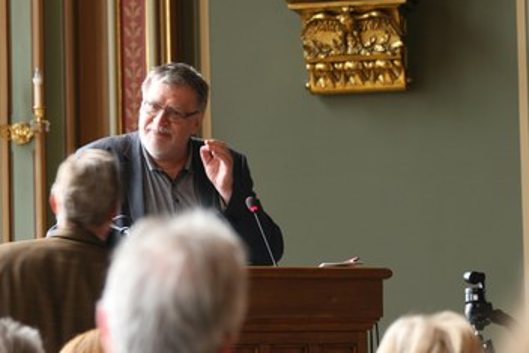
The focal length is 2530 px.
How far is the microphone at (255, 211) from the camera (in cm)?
696.3
